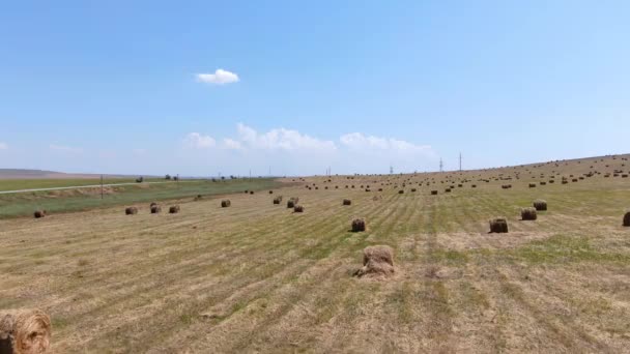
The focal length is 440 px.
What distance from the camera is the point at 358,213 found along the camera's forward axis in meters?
36.7

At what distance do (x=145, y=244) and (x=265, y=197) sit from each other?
4318cm

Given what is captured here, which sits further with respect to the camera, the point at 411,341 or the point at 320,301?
the point at 320,301

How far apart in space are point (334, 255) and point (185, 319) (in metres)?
9.04

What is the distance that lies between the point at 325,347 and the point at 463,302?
476cm

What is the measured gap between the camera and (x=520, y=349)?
9.40 meters

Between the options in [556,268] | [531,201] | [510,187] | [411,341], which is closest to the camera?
[411,341]

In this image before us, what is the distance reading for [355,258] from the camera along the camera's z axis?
19.0 m

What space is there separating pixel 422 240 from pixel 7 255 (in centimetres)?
2049

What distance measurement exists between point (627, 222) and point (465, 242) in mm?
9062

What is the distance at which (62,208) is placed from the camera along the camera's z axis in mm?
47438

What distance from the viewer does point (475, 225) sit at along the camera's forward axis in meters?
27.4

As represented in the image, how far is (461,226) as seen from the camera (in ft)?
89.2

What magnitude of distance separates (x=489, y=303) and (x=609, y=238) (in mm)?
11790

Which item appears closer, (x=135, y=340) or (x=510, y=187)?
(x=135, y=340)

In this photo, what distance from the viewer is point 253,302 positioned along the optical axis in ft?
43.2

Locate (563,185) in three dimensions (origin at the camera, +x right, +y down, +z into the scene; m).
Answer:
(35.12, 1.25, 62.62)

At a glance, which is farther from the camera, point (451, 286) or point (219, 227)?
point (219, 227)

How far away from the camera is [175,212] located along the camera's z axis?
4194 centimetres

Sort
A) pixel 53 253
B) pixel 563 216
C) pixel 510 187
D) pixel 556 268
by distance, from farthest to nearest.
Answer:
pixel 510 187, pixel 563 216, pixel 53 253, pixel 556 268

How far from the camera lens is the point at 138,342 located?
1047 cm

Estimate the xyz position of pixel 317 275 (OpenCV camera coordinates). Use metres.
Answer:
(0.10, 3.63, 16.23)

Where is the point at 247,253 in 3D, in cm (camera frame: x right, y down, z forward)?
(-322, 362, 2102)
